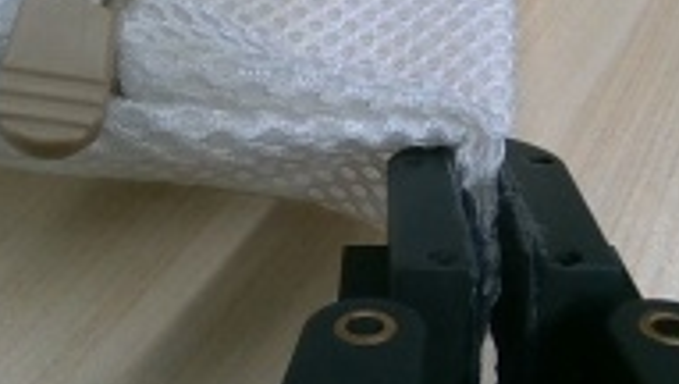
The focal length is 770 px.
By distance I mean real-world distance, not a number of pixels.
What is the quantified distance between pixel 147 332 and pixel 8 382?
0.064ft

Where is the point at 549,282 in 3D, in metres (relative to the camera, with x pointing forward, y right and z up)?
(0.073, 0.020, -0.009)

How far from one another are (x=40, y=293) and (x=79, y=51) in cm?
4.6

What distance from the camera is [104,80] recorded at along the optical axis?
87mm

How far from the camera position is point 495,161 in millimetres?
95

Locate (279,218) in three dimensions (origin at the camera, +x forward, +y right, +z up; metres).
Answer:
(0.120, -0.009, -0.004)

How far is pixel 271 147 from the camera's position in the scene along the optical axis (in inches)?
3.68

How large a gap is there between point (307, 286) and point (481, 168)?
0.134 ft

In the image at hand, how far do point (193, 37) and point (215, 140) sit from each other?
0.046 ft

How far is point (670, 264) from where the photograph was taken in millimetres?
135

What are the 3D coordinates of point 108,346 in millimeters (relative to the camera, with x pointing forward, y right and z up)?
(117, -33, -22)

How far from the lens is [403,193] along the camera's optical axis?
8.5 cm

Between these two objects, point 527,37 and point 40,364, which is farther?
point 527,37

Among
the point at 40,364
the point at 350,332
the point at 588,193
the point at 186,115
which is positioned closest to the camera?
the point at 350,332

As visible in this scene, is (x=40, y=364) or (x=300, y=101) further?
(x=40, y=364)

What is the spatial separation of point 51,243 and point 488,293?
69 millimetres

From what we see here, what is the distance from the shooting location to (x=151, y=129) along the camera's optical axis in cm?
9.1

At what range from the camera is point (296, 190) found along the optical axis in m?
0.102

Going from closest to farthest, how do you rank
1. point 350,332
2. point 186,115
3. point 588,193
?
point 350,332
point 186,115
point 588,193

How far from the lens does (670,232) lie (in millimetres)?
137

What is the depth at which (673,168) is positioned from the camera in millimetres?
143

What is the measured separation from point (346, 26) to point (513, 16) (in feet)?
0.110

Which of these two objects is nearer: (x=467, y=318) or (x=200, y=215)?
(x=467, y=318)
